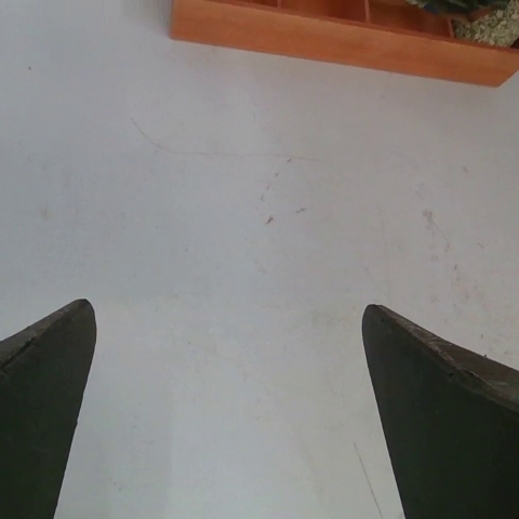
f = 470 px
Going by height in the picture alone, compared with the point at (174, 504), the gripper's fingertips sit higher.
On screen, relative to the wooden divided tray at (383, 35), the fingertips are lower.
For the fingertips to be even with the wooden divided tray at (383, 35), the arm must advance 34 centimetres.
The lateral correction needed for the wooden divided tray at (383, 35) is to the right.
